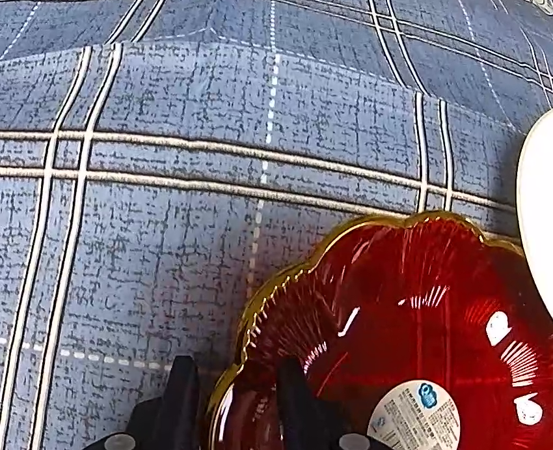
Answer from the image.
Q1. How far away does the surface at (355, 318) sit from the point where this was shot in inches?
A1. 5.3

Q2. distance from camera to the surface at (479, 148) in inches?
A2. 7.1

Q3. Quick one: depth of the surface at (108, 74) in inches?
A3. 5.9

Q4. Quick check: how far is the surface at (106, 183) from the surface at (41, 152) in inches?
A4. 1.2

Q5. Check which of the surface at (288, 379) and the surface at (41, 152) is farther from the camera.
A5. surface at (41, 152)

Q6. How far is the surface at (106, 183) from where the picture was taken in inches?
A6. 5.4

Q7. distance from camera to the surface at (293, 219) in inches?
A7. 5.9

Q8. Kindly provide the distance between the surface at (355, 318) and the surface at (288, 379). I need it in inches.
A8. 1.6

